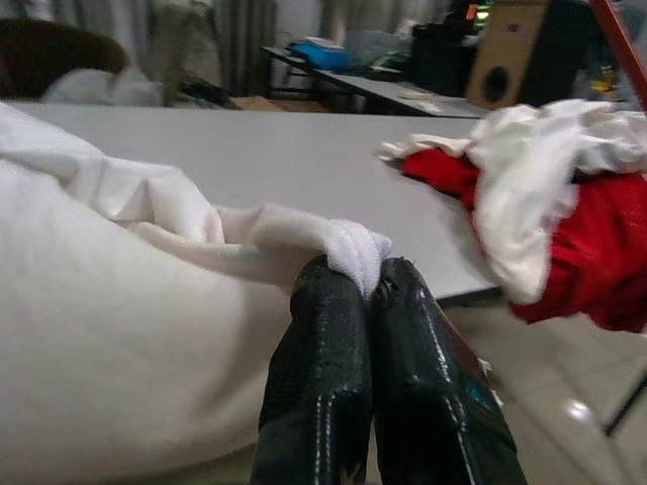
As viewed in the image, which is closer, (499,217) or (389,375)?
(389,375)

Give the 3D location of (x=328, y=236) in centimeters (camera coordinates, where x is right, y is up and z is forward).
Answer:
(0.1, 0.3, 8.7)

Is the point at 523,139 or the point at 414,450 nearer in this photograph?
the point at 414,450

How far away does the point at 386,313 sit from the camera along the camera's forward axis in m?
0.072

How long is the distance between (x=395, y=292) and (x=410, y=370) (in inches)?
0.76

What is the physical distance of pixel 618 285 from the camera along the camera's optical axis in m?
0.453

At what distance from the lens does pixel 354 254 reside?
0.084 m

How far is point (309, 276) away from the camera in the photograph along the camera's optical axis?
0.253 feet

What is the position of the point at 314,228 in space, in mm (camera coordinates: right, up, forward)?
(-2, 5, 92)

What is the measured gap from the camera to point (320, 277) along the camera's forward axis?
7.7 centimetres

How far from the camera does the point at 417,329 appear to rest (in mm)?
66

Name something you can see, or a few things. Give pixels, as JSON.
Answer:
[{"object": "white garment", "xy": [121, 303]}]

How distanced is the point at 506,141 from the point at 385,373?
0.532 m

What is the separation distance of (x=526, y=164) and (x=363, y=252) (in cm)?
45.7

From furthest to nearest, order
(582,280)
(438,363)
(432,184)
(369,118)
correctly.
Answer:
1. (369,118)
2. (432,184)
3. (582,280)
4. (438,363)

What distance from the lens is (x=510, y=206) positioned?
436 millimetres

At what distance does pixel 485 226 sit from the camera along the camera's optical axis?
43.3 cm
